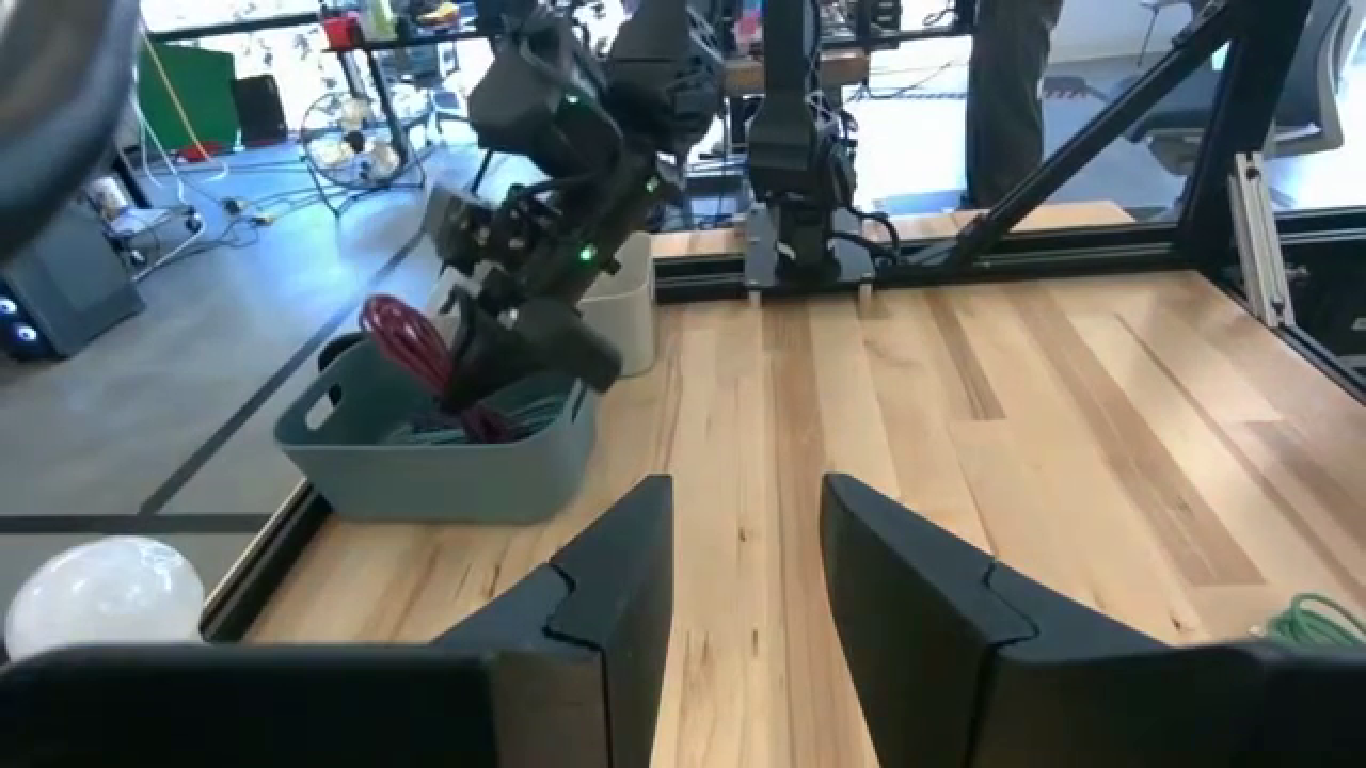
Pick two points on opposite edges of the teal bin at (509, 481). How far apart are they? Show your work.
Real span ≈ 21.6 cm
Opposite edges: (279, 418), (583, 467)
Apparent span = √((583 - 279)² + (467 - 418)²) = 308 px
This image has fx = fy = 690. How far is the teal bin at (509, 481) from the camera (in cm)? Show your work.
Depth = focal length · real span / apparent span = 690 · 21.6 / 308 = 48.4 cm
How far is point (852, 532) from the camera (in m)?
0.088
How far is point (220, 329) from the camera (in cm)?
282.5
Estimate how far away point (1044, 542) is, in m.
0.410
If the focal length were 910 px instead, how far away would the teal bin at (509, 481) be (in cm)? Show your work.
Depth = focal length · real span / apparent span = 910 · 21.6 / 308 = 63.8 cm
